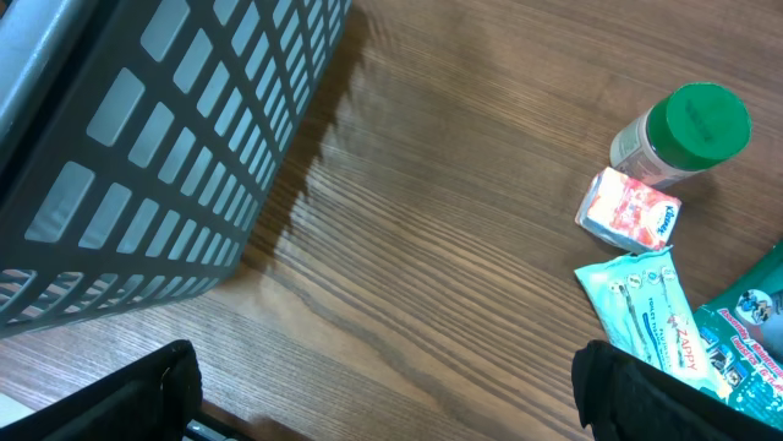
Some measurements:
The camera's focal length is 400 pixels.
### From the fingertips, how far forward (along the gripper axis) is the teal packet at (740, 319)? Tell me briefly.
Roughly 0.194 m ahead of the tips.

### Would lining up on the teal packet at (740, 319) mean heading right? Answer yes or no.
yes

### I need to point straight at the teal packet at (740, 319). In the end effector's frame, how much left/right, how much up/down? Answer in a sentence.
Move the gripper 0.297 m to the right and 0.149 m down.

